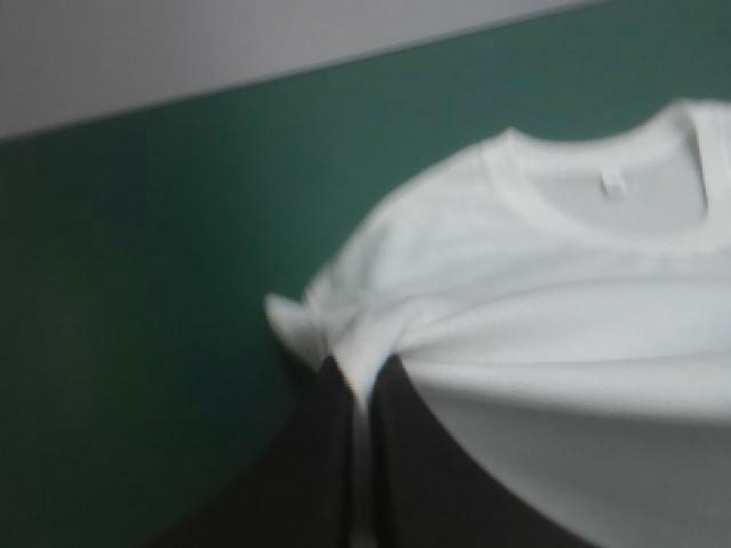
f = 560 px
Depth check: is point (276, 136) in front of the small white label near (612, 184) from the camera's point of view? Yes or no?
=> no
Depth check: is point (94, 506) in front of point (631, 140) from the camera's point of view? Yes or no?
=> yes
Depth check: is point (260, 500) in front of point (139, 426) from the camera's point of view? Yes or no?
=> yes
Depth check: is point (16, 383) in front of point (379, 391) from the camera's point of view? Yes or no?
=> no
Quick check: how far is the small white label near (612, 184) from point (139, 426), in centimetres? Digits only.
=> 35
I'm wondering how far point (276, 136) is from point (260, 500). (Unit: centimetres) Digits only.
=> 39
Could you tell me how far apart point (631, 140) and point (16, 383) really are, in centimetres? Digits only.
=> 45
